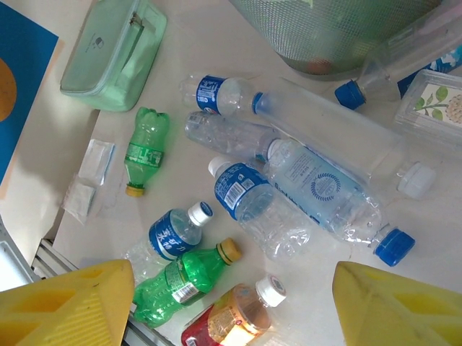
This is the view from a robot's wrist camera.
**Question:** For the white bottle cap at (270, 288) and the green bottle at (193, 274), which is farther from the gripper's fingertips?
**Answer:** the green bottle

**Question:** To reach the blue-labelled bottle at (329, 197), does the green bottle at (193, 274) need to go left or right, judging by the image?
**Answer:** right

**Question:** Considering only the image's vertical axis, to reach the blue-labelled bottle at (329, 197), which way does the green bottle at (193, 274) need to move?
**Answer:** up

